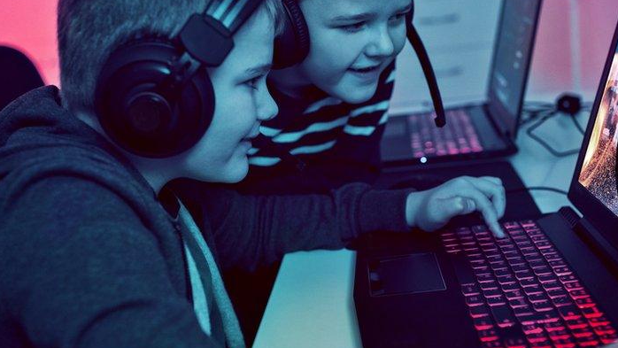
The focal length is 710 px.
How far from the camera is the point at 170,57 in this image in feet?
2.02

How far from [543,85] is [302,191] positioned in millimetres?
1772

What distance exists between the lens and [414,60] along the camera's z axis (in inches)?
103

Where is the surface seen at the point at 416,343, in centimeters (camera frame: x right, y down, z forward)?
(10, 15, 63)

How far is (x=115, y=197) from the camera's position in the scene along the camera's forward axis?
601mm

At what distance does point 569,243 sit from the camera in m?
0.79

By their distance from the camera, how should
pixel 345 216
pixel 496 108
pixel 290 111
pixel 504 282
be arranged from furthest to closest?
1. pixel 496 108
2. pixel 290 111
3. pixel 345 216
4. pixel 504 282

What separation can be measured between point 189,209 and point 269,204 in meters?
0.14

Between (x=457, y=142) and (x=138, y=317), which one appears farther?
(x=457, y=142)

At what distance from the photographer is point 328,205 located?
98cm

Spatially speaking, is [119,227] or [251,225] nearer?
[119,227]

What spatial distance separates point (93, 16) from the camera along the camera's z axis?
2.13 feet

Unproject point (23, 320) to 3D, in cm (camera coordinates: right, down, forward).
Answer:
(-22, 11, 56)

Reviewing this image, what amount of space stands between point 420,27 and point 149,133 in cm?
212

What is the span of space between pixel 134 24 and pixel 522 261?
468 millimetres

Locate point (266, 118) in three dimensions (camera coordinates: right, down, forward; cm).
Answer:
(-5, -6, 75)

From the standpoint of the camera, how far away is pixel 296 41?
0.89m

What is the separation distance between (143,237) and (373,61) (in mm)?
525

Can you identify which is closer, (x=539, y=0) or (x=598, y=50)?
(x=539, y=0)

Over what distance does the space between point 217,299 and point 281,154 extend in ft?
1.23

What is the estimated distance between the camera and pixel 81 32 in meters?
0.66

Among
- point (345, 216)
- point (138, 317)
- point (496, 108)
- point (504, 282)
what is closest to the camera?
point (138, 317)

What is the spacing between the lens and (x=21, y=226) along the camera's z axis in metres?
0.56
